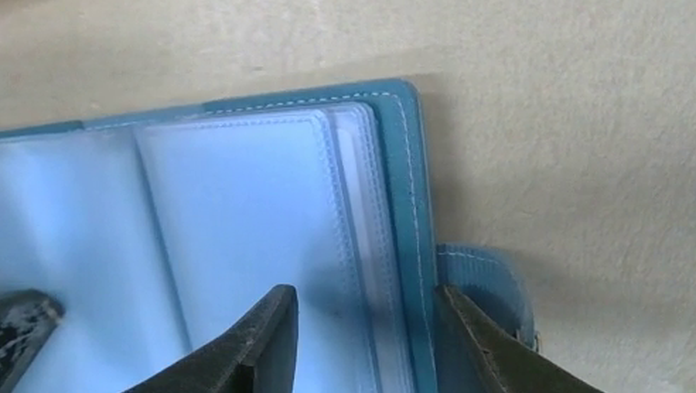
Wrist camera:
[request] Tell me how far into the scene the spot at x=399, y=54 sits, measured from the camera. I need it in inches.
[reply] Around 6.0 in.
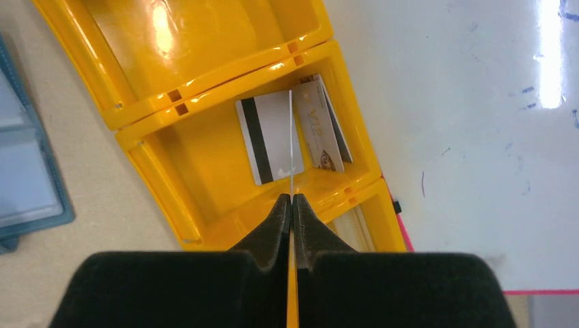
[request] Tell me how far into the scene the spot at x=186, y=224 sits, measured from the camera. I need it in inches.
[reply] Around 9.5 in.
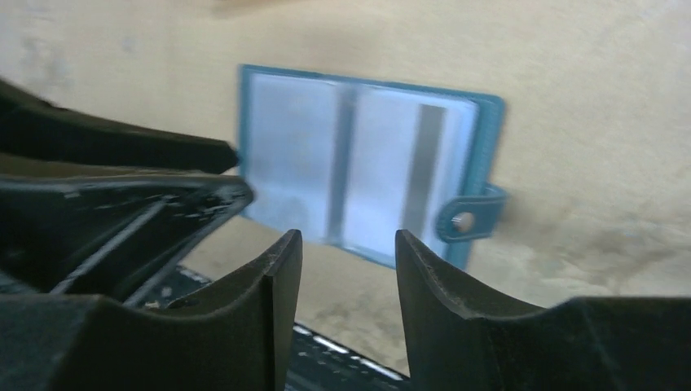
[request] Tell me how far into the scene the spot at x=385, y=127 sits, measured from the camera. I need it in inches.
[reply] Around 7.4 in.
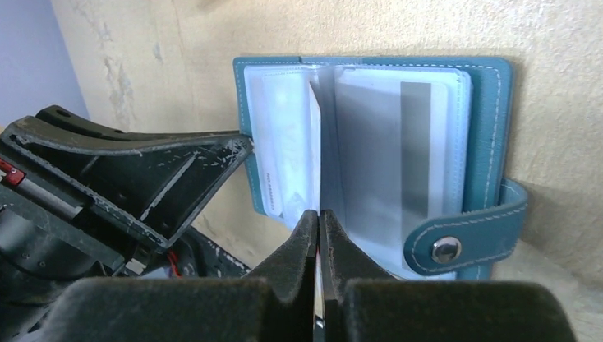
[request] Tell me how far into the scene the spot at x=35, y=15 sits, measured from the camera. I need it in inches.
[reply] Around 21.5 in.
